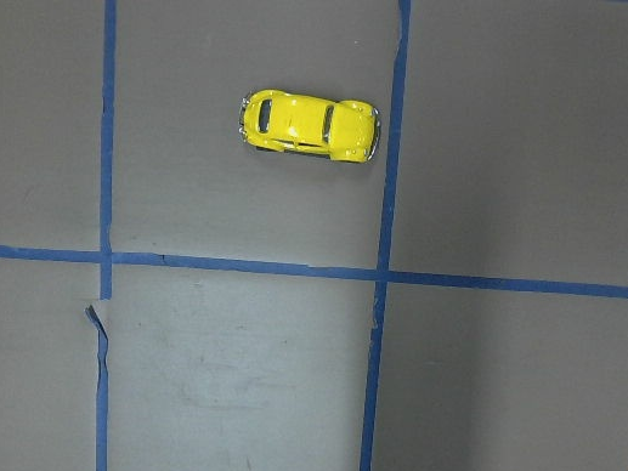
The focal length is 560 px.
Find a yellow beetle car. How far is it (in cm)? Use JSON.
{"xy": [277, 120], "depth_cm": 43.9}
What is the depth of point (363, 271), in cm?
48.1
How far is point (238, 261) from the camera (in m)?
0.484
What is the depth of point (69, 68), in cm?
46.5
